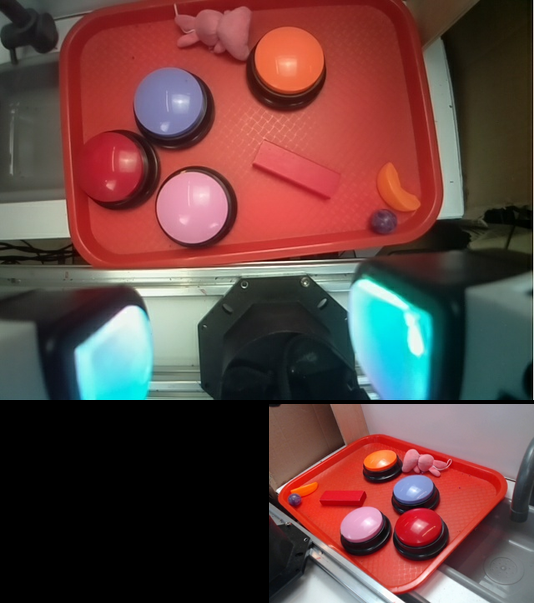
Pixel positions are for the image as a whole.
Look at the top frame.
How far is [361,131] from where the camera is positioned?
304 mm

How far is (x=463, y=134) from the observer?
307 mm

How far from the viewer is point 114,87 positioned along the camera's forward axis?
1.008 ft

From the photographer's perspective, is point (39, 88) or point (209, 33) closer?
point (209, 33)

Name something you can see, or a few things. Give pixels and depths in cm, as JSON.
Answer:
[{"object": "purple ball", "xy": [383, 222], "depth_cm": 29.2}, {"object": "blue button", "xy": [171, 105], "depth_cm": 27.0}, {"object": "red tray", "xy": [367, 108], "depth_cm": 30.5}, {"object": "red block", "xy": [298, 169], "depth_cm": 28.9}, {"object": "red button", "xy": [112, 168], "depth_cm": 27.7}, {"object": "orange button", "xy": [288, 60], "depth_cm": 26.9}]

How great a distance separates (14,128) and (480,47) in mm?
575

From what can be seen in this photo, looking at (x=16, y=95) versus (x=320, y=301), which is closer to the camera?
(x=320, y=301)

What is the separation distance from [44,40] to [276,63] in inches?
11.67

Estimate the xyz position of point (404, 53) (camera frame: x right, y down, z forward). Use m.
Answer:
(0.175, -0.175, 0.304)

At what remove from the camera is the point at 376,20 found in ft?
1.009

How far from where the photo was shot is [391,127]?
305 millimetres

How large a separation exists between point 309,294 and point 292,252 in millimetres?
46

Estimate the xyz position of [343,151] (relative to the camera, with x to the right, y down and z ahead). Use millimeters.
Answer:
(100, -59, 304)

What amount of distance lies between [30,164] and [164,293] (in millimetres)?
242

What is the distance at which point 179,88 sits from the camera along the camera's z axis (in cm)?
26.9

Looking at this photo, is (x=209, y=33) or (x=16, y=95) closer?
(x=209, y=33)

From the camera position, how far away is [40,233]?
0.321m

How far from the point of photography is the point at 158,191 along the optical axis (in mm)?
305
